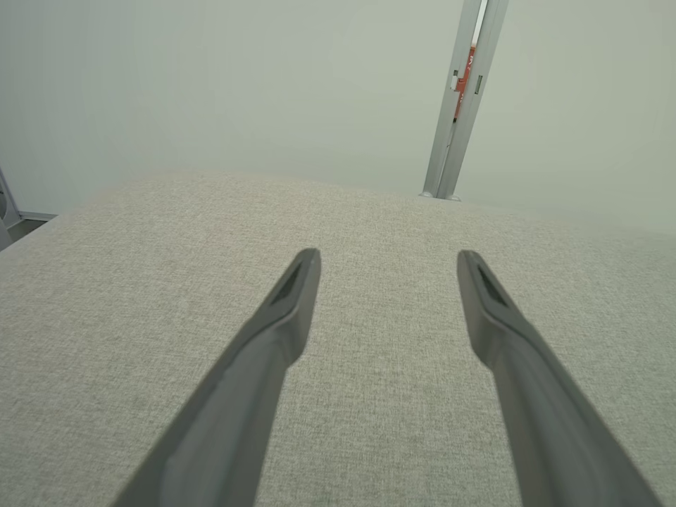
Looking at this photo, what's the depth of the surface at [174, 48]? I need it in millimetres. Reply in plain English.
The surface at [174, 48] lies at roughly 672 millimetres from the camera.
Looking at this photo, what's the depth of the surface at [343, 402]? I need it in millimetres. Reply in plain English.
The surface at [343, 402] lies at roughly 201 millimetres from the camera.
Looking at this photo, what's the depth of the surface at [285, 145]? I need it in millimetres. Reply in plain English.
The surface at [285, 145] lies at roughly 754 millimetres from the camera.
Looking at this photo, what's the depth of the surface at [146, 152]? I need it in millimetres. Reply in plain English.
The surface at [146, 152] lies at roughly 792 millimetres from the camera.
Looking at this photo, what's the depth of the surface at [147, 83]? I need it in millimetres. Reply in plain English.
The surface at [147, 83] lies at roughly 712 millimetres from the camera.
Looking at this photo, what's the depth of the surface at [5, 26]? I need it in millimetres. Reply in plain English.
The surface at [5, 26] lies at roughly 672 millimetres from the camera.
